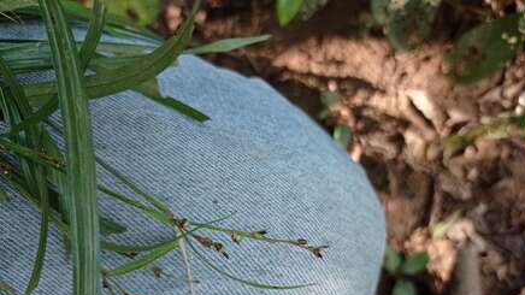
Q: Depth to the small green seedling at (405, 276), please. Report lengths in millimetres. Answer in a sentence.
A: I'd estimate 896 millimetres.
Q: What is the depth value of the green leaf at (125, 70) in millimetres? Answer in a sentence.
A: The green leaf at (125, 70) sits about 542 millimetres away.
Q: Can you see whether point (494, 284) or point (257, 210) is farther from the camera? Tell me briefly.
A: point (494, 284)
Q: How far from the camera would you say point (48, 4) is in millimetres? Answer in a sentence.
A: That's 524 millimetres.
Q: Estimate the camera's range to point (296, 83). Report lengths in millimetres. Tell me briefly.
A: Roughly 908 millimetres.
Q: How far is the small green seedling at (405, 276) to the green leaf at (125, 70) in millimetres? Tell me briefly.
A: Around 410 millimetres.
